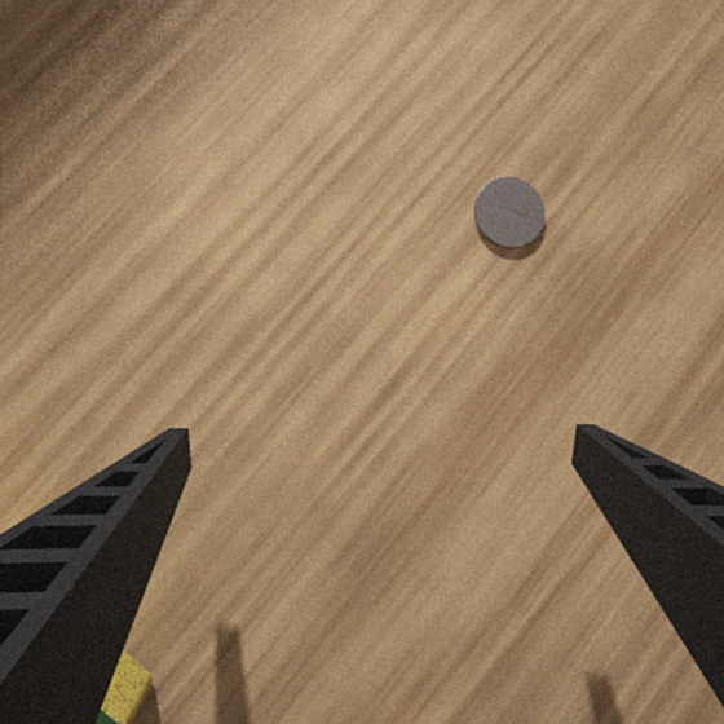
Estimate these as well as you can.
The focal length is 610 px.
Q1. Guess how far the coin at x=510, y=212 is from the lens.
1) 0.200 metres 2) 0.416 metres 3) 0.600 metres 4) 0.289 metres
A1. 1

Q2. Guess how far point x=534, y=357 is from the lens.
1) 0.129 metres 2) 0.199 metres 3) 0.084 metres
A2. 2

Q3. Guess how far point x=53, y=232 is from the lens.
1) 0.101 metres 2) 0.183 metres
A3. 2

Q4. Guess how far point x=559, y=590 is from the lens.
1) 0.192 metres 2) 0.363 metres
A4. 1

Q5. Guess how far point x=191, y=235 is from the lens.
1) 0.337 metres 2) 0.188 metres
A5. 2

